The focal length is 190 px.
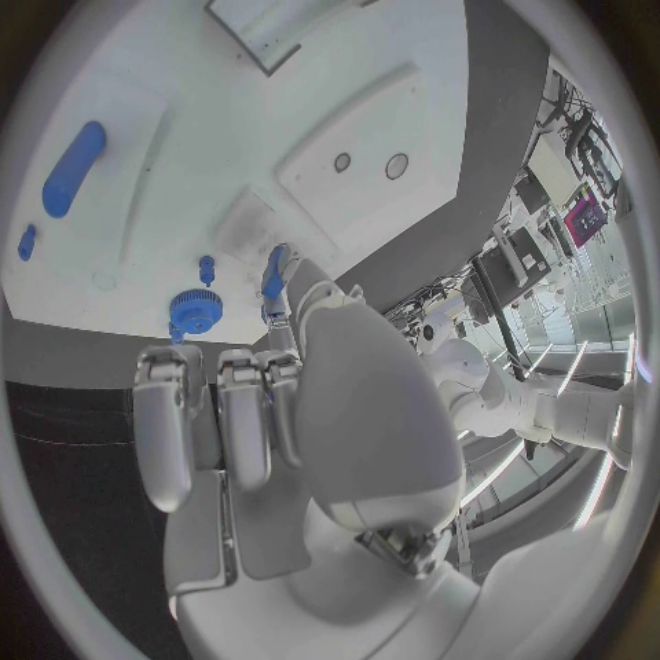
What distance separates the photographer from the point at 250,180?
0.347ft

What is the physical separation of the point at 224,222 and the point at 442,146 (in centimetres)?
19.2

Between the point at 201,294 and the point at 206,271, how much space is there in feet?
0.135

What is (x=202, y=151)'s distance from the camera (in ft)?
0.247

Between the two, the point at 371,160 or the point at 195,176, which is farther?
the point at 371,160

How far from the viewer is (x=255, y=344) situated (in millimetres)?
352

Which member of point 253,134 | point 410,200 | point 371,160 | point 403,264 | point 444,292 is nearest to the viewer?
point 253,134

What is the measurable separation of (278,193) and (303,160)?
0.096ft

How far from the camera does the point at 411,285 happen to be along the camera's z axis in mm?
425

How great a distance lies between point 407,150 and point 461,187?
0.130m

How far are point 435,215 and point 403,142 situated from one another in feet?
0.474

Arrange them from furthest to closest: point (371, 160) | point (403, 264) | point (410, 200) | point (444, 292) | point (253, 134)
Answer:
point (444, 292) > point (403, 264) > point (410, 200) > point (371, 160) > point (253, 134)

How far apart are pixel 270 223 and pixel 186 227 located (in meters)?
0.066

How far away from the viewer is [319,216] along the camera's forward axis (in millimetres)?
148

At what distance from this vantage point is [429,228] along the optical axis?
24.0 cm

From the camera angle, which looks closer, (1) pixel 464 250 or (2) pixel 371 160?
(2) pixel 371 160

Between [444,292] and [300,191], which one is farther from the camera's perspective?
[444,292]

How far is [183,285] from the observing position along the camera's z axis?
0.150 metres

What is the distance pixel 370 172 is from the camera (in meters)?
0.125

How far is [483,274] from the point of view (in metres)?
0.398

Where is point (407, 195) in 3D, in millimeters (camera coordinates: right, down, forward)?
(86, -110, 160)

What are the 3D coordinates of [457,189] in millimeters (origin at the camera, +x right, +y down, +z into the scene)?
(169, -144, 174)

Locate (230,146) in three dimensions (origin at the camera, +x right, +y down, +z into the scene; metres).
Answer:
(-0.056, -0.088, 0.081)
